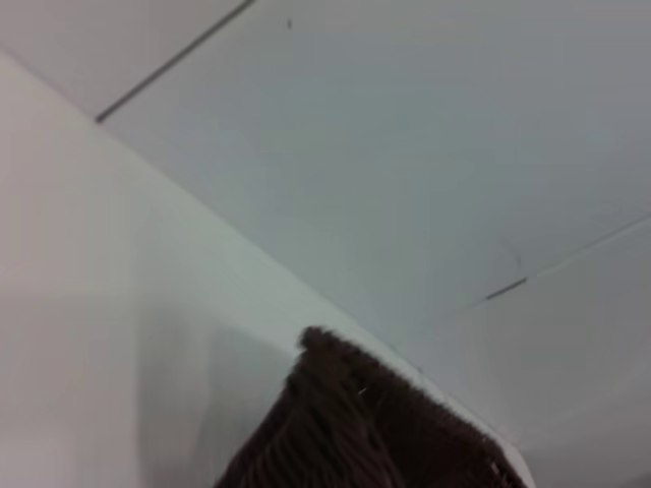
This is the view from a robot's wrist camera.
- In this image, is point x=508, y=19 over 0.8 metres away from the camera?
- Nope.
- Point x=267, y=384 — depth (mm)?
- Roughly 393 millimetres.
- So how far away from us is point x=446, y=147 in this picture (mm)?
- Somewhere near 471 millimetres.
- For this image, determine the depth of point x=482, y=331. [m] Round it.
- I'd estimate 0.67 metres.
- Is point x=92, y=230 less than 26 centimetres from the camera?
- Nope.
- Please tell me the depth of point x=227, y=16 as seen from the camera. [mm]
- 365 millimetres, roughly.
